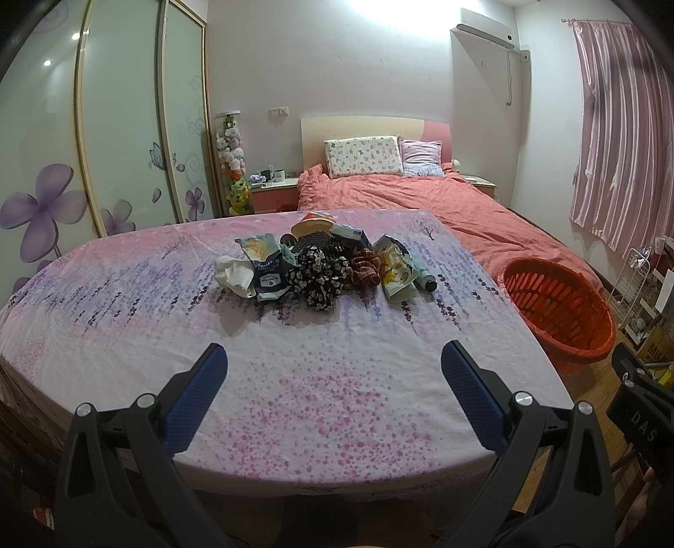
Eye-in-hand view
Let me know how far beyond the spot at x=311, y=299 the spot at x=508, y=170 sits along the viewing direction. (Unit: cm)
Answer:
About 217 cm.
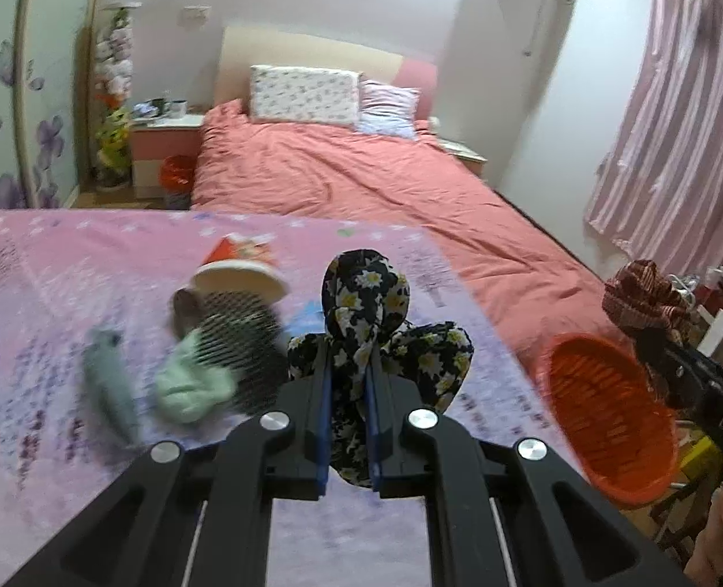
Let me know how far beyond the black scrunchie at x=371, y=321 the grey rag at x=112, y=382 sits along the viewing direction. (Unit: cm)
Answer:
About 8 cm.
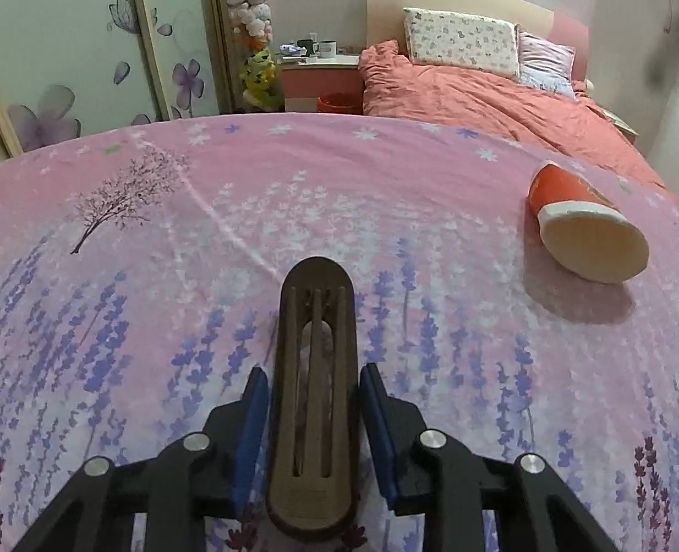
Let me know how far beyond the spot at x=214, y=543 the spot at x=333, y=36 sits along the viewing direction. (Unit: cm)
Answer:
About 159 cm.
